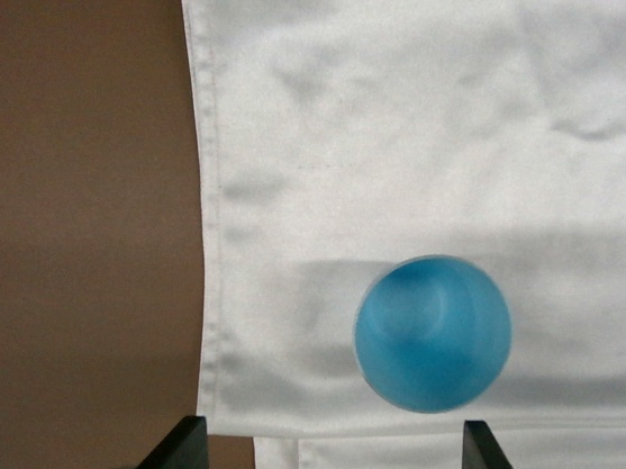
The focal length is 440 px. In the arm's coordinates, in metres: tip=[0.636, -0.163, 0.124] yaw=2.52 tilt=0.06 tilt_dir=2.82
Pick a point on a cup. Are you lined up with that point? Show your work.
Cup: at (434, 335)
Spot straight below the gripper: (336, 358)
Offset right in the picture ≈ 0.064 m
Offset up in the picture ≈ 0.014 m
Picture right, in the arm's axes = (cos(yaw), sin(yaw)) = (cos(2.52), sin(2.52)) = (-0.813, 0.582)
Picture up, in the arm's axes = (-sin(yaw), cos(yaw)) = (-0.582, -0.813)
Move = offset right × picture right + offset up × picture up = 0.064 × (-0.813, 0.582) + 0.014 × (-0.582, -0.813) = (-0.060, 0.026) m
Goal = tip + move = (0.636, -0.163) + (-0.060, 0.026) = (0.576, -0.137) m
Length of the move = √((-0.060)² + 0.026²) = 0.065 m
Lined up (within 0.02 m)? 0.065 ≥ 0.02, so no
